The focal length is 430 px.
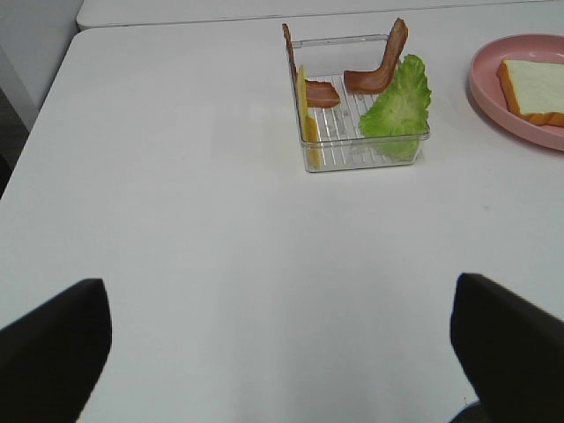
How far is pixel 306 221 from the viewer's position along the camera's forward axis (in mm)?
437

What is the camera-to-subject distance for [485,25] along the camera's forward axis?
2.157 ft

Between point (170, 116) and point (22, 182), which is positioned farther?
point (170, 116)

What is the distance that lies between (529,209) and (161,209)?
0.371 meters

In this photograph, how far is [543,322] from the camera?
91 millimetres

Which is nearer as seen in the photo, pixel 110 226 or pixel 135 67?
pixel 110 226

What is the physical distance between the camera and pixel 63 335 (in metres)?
0.096

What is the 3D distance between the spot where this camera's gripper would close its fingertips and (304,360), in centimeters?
25.0

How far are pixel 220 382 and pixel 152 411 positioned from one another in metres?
0.053

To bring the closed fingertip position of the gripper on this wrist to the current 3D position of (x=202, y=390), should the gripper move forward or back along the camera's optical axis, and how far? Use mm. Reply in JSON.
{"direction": "forward", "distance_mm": 215}

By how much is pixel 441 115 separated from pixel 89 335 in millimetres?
505

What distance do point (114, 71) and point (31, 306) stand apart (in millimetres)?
351

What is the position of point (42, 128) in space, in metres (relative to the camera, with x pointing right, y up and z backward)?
(-0.292, 0.078, -0.540)

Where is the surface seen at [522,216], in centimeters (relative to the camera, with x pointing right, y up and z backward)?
(23.8, -2.4, -43.2)

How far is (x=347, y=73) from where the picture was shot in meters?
0.571

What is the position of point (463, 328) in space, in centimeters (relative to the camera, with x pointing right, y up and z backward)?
(4.8, -3.6, -11.6)

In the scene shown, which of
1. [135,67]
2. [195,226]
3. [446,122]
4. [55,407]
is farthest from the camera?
[135,67]

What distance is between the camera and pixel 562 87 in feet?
1.703

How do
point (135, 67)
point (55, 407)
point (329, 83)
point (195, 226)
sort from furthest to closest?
1. point (135, 67)
2. point (329, 83)
3. point (195, 226)
4. point (55, 407)

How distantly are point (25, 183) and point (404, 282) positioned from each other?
410 millimetres

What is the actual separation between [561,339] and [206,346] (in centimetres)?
31.3

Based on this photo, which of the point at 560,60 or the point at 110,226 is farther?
the point at 560,60

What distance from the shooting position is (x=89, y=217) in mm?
448

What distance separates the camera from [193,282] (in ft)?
1.300

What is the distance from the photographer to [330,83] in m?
0.572

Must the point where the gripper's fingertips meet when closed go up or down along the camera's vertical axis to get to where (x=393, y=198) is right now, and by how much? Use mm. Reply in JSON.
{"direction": "up", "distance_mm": 25}

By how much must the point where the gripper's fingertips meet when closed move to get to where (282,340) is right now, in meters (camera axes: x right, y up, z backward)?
(0.002, -0.090, -0.238)
